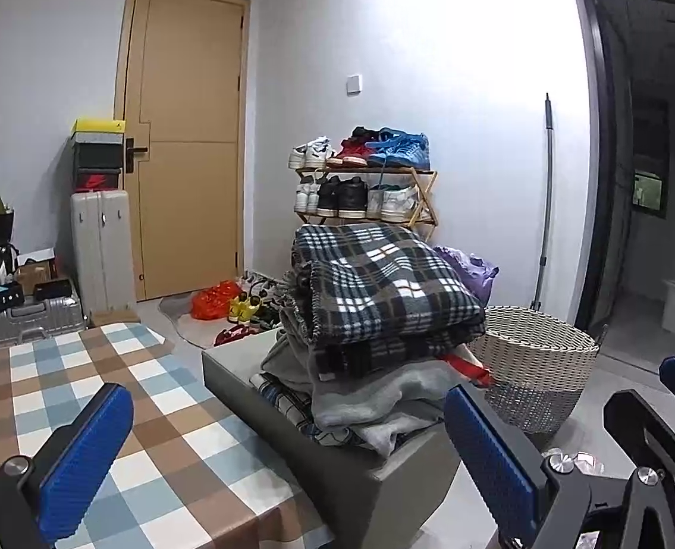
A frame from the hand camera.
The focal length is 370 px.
**Question:** is pixel (209, 152) more distant from the lens than pixel (42, 304)
**Answer:** yes

**Question:** Tell me which of pixel (396, 237) and pixel (535, 466) is more distant from the lens.
**Answer:** pixel (396, 237)

**Question:** How far back from the lens is pixel (533, 222)? Report lengths in centimetres. Roughly is fine. Just the number.
**Answer:** 117

**Question:** Give me the direct distance from pixel (386, 109) to pixel (533, 222). Report lengths in centimetres. Roughly is fine. Just the number.
**Answer:** 85

**Question:** Give me the depth of pixel (367, 63). Report lengths in centimetres. Roughly is fine. Just the number.
**Answer:** 160

**Question:** How far from pixel (42, 304) is pixel (396, 237)? Report lengths in centimetres. Roughly is fine. Just the number.
**Answer:** 138

